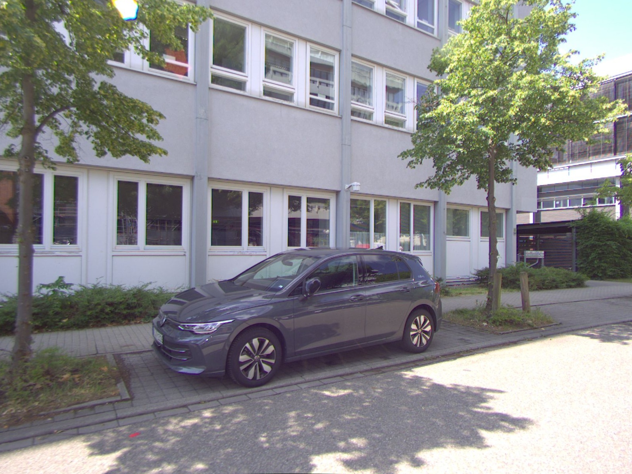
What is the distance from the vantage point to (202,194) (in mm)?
9697

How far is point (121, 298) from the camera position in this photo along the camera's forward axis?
7.04 meters

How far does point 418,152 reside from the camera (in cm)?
801

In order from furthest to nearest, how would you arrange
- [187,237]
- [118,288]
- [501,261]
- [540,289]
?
[501,261] > [540,289] > [187,237] > [118,288]

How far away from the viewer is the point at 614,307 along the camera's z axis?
399 inches

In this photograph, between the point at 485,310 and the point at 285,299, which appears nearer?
the point at 285,299

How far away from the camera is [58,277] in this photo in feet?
21.7

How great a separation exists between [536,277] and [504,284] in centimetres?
110

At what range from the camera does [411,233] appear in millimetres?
14538

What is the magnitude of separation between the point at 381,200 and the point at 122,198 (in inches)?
400

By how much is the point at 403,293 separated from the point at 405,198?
9.12 m

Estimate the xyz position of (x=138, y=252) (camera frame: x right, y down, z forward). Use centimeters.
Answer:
(-426, 35, 908)

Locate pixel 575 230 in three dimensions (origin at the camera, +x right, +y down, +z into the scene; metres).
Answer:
(12.26, -0.27, 19.16)

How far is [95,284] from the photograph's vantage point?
27.9 ft

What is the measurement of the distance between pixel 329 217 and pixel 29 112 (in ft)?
29.0

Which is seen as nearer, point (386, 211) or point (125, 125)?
point (125, 125)

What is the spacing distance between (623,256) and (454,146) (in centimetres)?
1757

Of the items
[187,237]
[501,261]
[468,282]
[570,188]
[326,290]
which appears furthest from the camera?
[570,188]

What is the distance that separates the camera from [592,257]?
1851 cm

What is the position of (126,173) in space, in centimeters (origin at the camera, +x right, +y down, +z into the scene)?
(-447, -143, 893)

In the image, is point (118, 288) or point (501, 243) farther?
point (501, 243)

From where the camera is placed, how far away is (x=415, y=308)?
227 inches

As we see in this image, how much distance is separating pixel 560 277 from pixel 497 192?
4.13m
